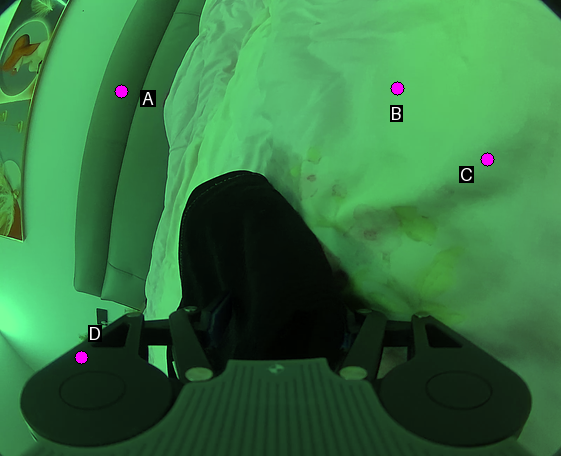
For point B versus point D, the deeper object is point B.
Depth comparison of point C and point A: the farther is point A.
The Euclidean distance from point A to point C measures 50.8 inches.
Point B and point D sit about 6.9 inches from each other.
